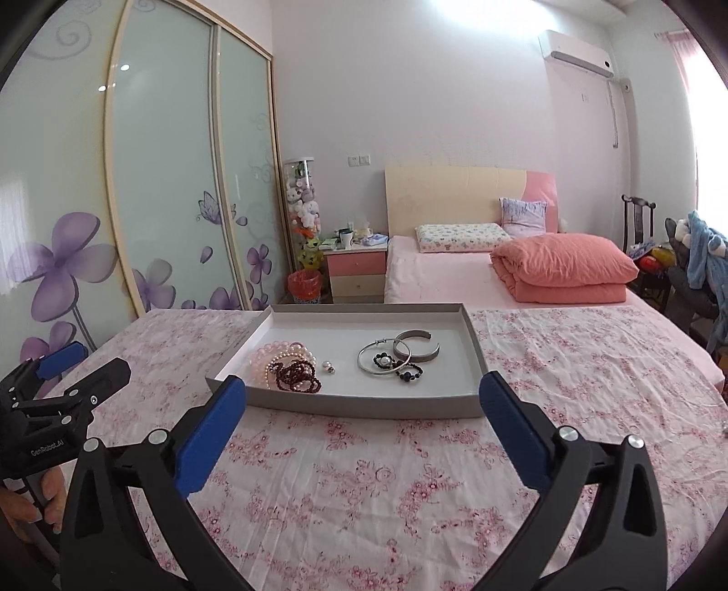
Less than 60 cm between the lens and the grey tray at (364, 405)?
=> Yes
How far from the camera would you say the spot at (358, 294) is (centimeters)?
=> 216.4 cm
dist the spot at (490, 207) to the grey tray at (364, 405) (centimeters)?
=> 219.9 cm
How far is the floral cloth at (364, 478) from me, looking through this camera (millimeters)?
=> 208 mm
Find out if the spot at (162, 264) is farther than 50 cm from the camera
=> Yes
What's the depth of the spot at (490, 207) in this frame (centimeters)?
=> 202.9 cm
